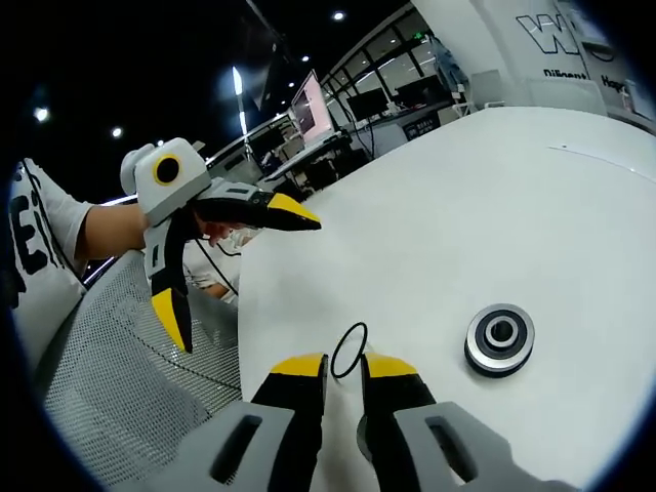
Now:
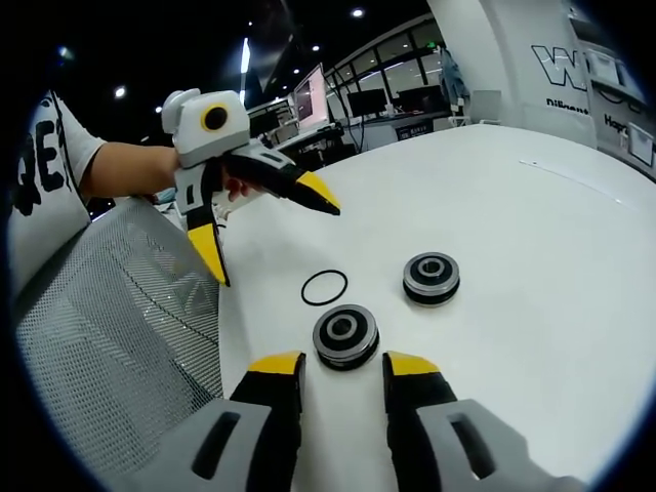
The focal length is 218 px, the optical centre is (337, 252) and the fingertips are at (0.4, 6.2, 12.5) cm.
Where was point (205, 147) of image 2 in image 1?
[166, 201]
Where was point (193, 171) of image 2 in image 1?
[160, 229]
